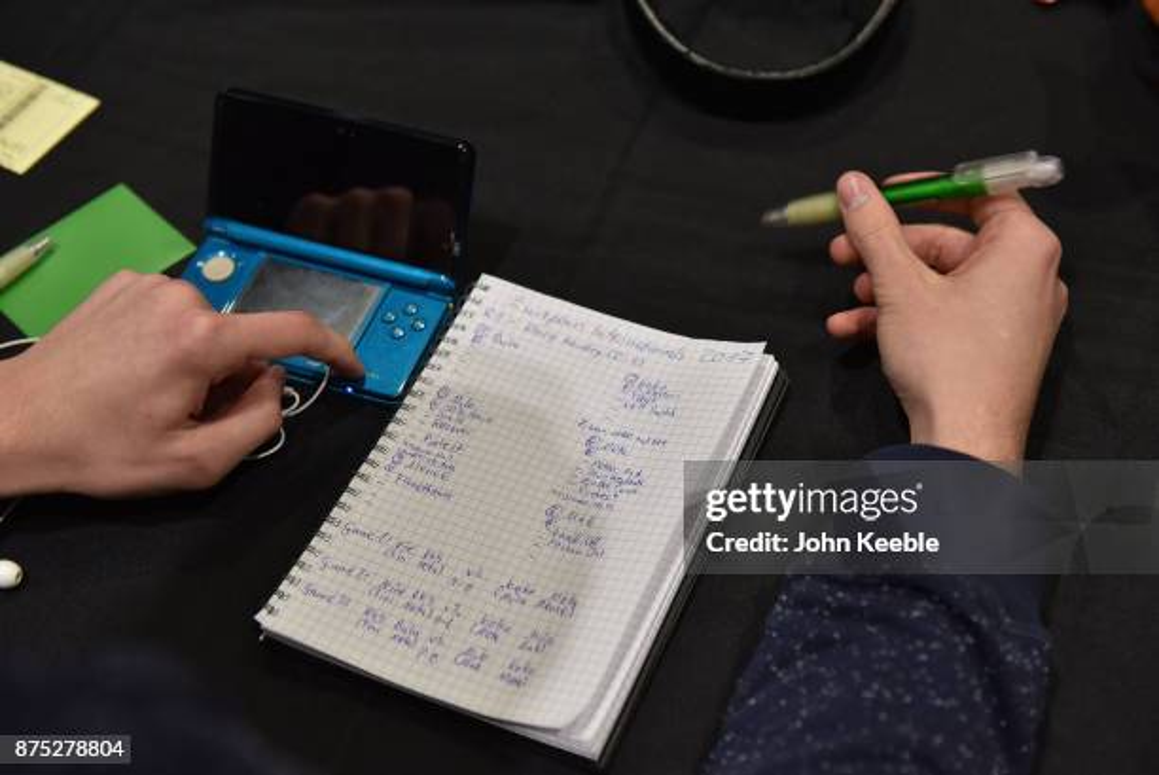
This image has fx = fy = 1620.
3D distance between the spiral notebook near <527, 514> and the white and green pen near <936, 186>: 0.225 metres
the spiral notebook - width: 0.139 metres
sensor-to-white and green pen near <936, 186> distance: 0.696 metres
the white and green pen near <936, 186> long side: 0.130 metres
